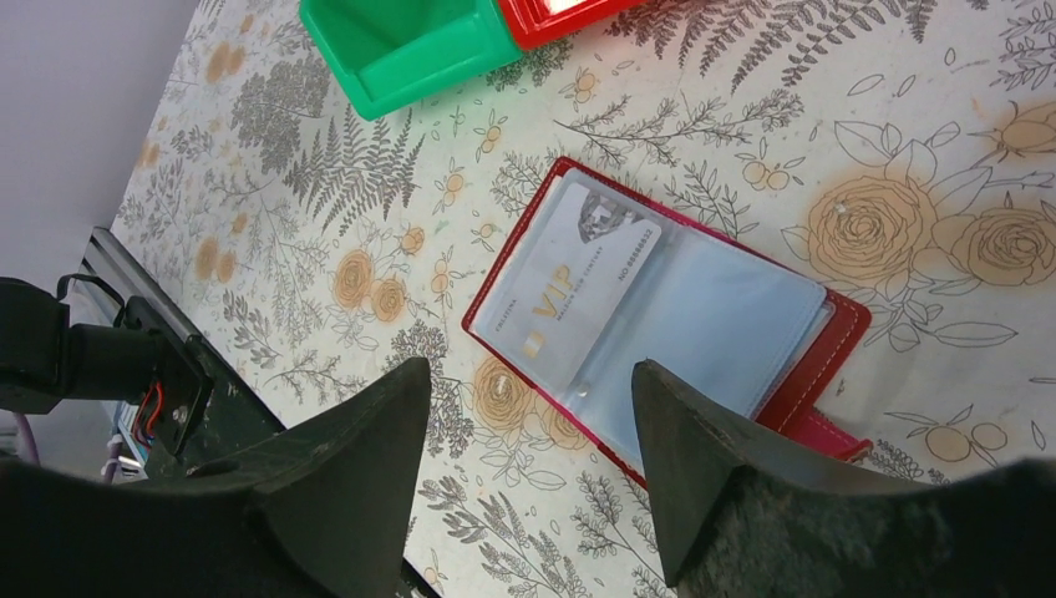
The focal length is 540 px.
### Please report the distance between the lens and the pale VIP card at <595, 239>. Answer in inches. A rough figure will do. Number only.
10

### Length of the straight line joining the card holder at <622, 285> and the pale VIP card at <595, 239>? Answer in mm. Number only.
26

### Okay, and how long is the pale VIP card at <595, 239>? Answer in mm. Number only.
88

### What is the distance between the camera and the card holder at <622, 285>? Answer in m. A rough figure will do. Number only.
0.23

